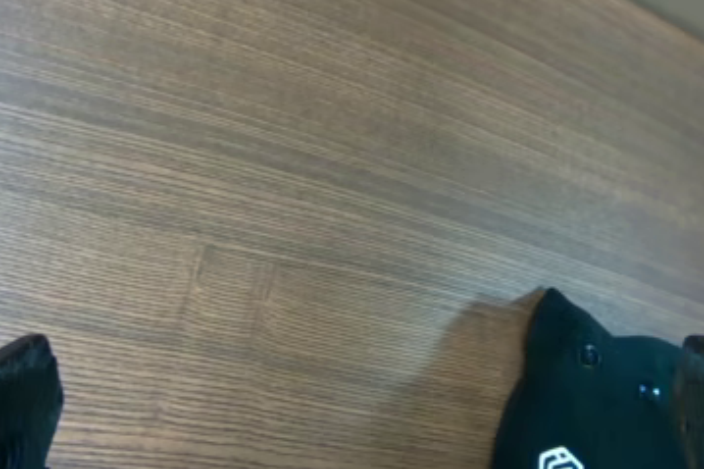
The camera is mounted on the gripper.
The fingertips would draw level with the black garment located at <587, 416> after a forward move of 18.6cm.
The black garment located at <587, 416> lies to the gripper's right.
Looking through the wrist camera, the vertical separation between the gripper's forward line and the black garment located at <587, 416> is 22.8cm down.
